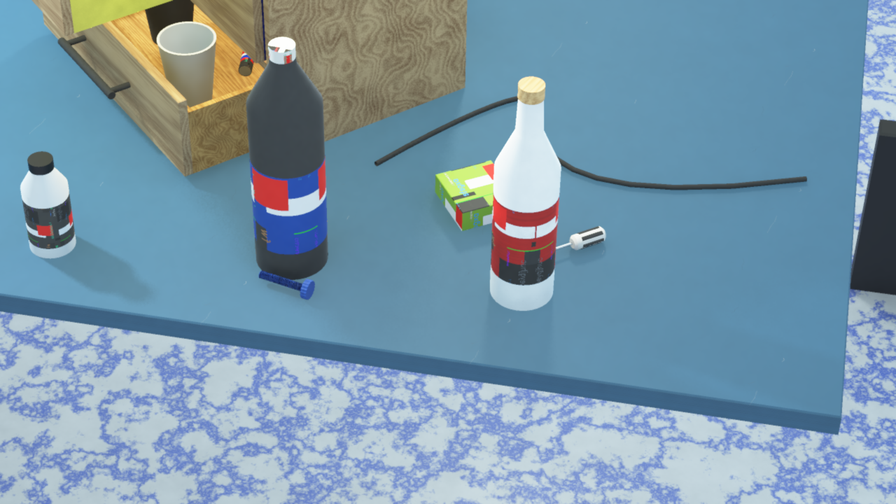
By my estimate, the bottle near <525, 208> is 7.4 ft from the camera.
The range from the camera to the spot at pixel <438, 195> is 8.2 ft.
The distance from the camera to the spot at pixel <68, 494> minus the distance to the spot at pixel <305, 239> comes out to 3.0 ft.
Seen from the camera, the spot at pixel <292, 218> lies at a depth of 7.6 ft.
